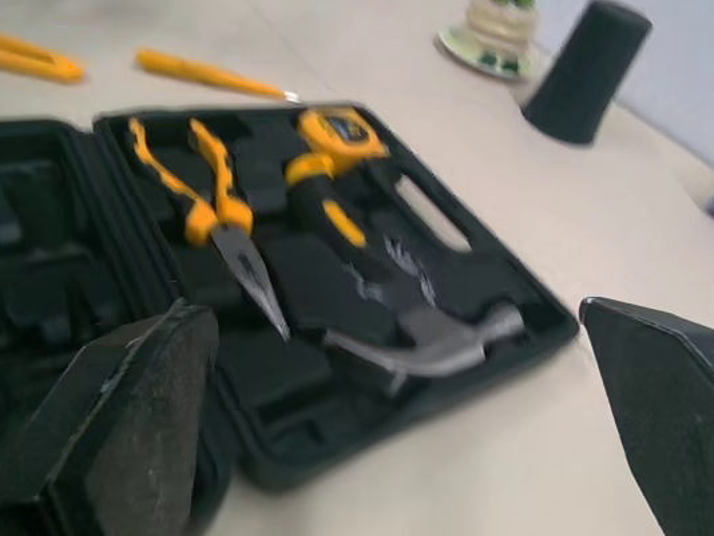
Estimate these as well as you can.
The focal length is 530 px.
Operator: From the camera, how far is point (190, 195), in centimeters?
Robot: Roughly 26.8 cm
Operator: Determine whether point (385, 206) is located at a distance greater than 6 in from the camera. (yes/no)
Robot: Yes
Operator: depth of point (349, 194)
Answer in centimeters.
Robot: Roughly 31.1 cm
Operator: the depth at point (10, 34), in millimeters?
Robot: Roughly 378 mm
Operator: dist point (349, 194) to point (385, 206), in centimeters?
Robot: Roughly 2.3 cm
